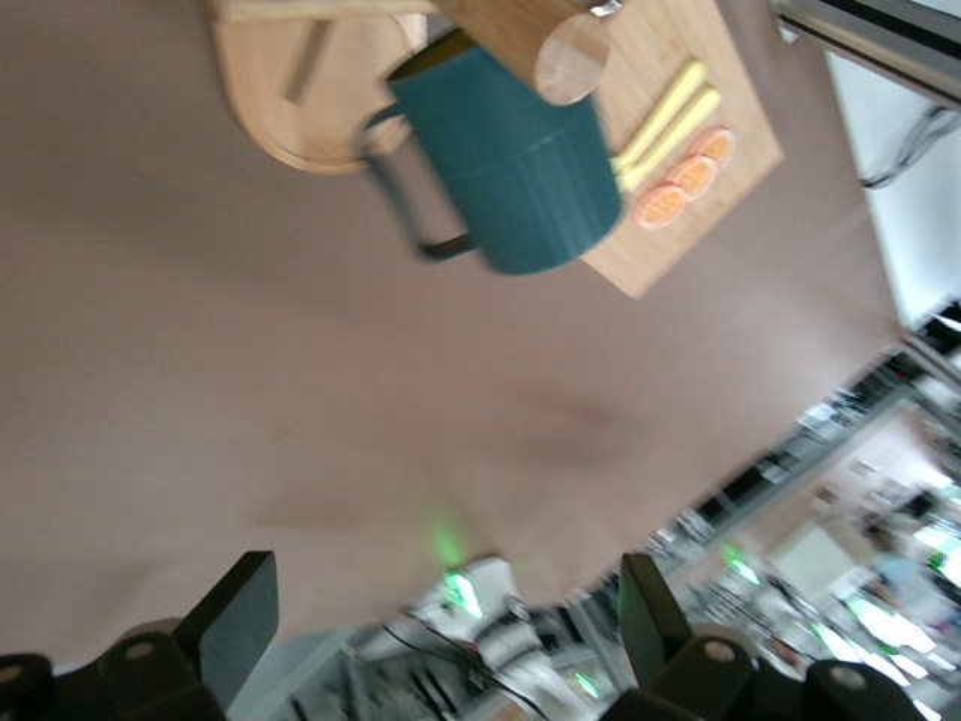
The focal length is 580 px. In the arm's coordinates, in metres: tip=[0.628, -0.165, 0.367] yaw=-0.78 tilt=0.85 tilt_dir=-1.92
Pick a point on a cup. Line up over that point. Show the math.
Cup: at (518, 161)
Going straight down, the gripper lands at: (228, 100)
Offset right in the image ≈ 0.076 m
Offset up in the image ≈ 0.061 m (as if seen from straight overhead; perspective puts the point's pixel below the landing spot)
Image right, in the arm's axes = (cos(yaw), sin(yaw)) = (cos(-0.78), sin(-0.78)) = (0.711, -0.703)
Image up, in the arm's axes = (-sin(yaw), cos(yaw)) = (0.703, 0.711)
Move = offset right · image right + offset up · image up = 0.076 · (0.711, -0.703) + 0.061 · (0.703, 0.711) = (0.097, -0.010) m
Goal = tip + move = (0.628, -0.165) + (0.097, -0.010) = (0.725, -0.175) m
Length of the move = √(0.097² + (-0.010)²) = 0.098 m
Lined up to begin with (within 0.02 m)? 0.098 ≥ 0.02, so no
